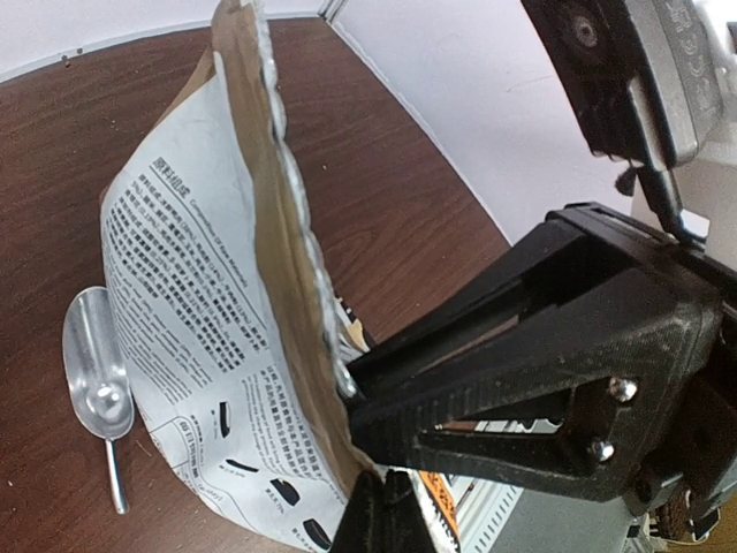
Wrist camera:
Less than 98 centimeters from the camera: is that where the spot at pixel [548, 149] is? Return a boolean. true
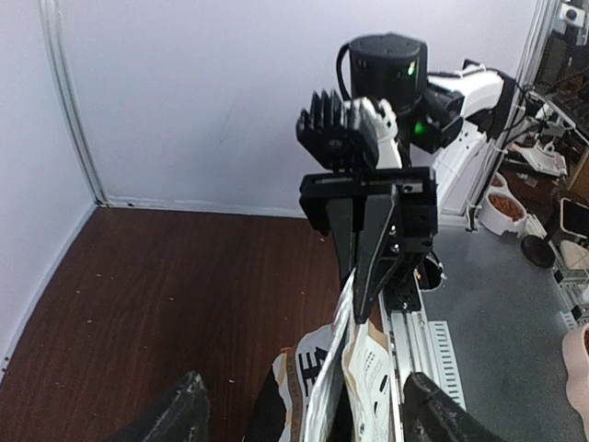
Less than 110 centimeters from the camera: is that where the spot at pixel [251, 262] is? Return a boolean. true
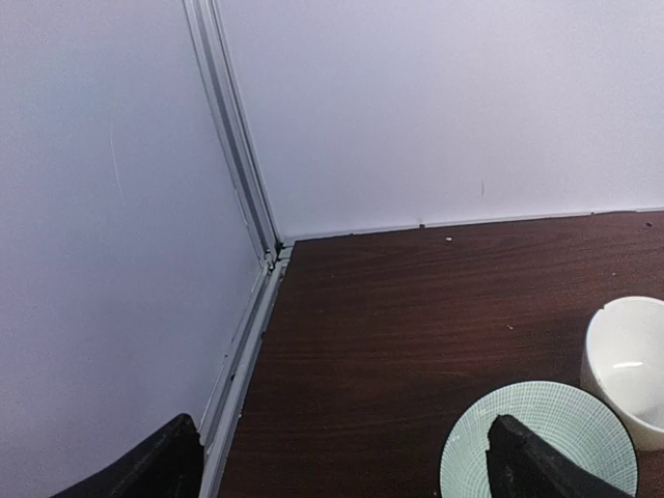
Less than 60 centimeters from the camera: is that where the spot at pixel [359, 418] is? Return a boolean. true
